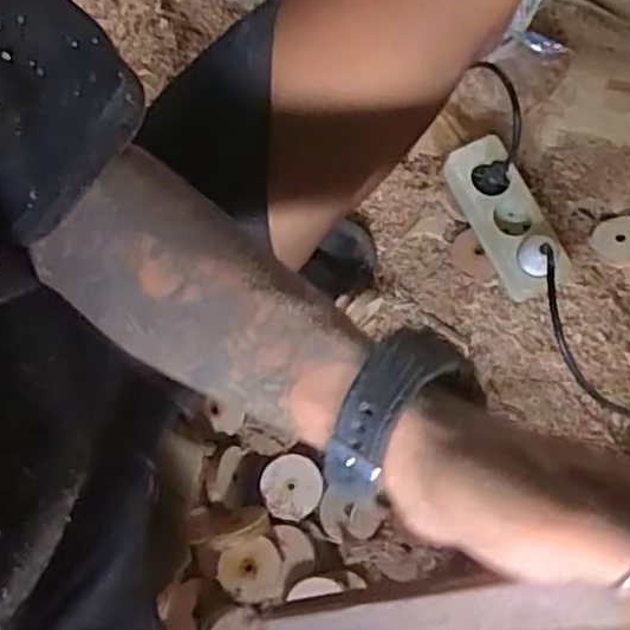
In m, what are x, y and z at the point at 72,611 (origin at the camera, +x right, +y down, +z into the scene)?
(-0.137, 0.169, 0.453)

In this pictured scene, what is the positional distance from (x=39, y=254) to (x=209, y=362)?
0.358 feet

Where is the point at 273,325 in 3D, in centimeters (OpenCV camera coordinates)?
(-1.6, 0.4, 30.2)

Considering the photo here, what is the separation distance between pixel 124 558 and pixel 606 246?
51.7 cm

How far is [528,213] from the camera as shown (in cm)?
69.8

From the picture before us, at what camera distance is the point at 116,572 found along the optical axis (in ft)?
1.568

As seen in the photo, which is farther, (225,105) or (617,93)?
(617,93)

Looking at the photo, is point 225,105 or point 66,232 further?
point 225,105

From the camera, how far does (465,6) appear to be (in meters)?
0.429

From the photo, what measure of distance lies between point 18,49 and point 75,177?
0.056 m

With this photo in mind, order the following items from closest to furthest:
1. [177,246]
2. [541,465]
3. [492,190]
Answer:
[541,465], [177,246], [492,190]

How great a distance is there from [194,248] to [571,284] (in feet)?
1.615

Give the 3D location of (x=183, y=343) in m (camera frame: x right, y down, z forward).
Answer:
(-0.055, 0.012, 0.321)

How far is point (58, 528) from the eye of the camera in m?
0.371

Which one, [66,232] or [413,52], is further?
[413,52]

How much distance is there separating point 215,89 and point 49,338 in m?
0.181

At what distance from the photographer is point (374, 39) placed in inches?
17.20

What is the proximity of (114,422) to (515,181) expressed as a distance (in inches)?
16.97

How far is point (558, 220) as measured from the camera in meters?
0.743

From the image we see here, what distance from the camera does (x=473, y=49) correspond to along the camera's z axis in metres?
0.444

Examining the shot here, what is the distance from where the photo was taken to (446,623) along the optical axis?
0.876 feet

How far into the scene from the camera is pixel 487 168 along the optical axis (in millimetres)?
697

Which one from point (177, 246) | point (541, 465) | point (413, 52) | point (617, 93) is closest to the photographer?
point (541, 465)
